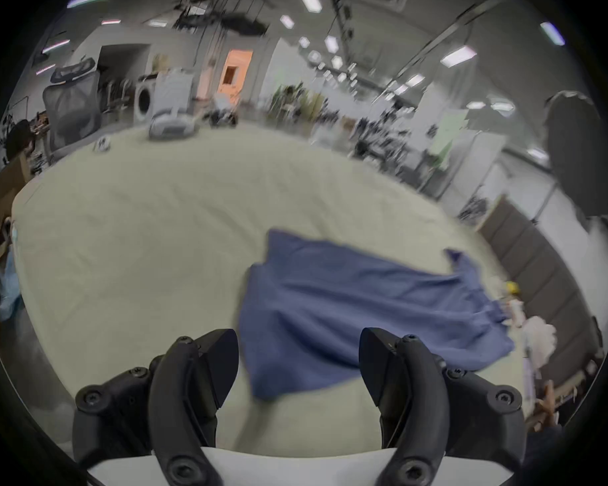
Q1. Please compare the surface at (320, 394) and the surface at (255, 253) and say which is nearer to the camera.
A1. surface at (320, 394)

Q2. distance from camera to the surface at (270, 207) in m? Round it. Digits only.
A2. 0.32

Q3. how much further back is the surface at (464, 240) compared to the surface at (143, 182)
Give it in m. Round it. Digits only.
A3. 0.41

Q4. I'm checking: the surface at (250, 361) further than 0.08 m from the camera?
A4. yes

